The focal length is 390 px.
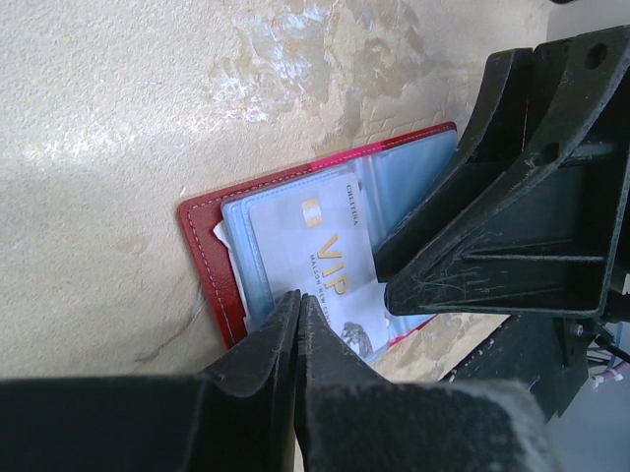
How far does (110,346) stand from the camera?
0.12 m

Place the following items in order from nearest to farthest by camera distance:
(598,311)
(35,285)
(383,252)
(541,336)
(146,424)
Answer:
(146,424)
(35,285)
(598,311)
(383,252)
(541,336)

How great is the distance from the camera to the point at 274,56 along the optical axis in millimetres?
150

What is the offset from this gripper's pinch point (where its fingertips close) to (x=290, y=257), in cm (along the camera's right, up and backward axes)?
(-0.4, 1.7, -0.1)

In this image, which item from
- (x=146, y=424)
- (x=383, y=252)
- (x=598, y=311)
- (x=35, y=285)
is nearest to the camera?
(x=146, y=424)

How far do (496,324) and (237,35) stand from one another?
0.797 ft

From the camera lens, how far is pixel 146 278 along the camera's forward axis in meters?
0.13

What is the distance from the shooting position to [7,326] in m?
0.11

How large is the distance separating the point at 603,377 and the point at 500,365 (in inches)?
7.90

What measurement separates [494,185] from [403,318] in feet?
0.27

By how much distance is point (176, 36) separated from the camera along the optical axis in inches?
5.05

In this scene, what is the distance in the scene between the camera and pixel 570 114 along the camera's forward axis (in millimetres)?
127

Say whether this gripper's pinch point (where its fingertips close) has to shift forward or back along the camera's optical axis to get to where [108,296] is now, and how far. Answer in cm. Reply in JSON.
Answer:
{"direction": "back", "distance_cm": 2.5}

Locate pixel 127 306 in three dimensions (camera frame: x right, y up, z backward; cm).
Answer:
(-6.4, -2.2, -12.6)

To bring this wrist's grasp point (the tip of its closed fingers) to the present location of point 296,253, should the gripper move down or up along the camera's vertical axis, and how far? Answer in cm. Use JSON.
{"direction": "up", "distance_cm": 1.9}

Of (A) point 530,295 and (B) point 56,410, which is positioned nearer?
(B) point 56,410

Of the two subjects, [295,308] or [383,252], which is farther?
[383,252]

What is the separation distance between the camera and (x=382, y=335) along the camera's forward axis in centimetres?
18.3

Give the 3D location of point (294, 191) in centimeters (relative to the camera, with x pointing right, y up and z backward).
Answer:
(-1.0, 1.9, -15.1)

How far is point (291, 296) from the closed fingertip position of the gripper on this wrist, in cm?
1.1

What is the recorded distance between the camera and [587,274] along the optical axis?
5.69 inches

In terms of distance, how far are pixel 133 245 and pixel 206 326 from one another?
1.58 inches

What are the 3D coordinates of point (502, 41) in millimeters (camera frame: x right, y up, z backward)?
(117, 127, -244)

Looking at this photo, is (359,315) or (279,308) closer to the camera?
(279,308)

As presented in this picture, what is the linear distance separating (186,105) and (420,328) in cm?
16.6

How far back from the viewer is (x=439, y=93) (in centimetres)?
21.2

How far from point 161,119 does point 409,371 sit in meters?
0.18
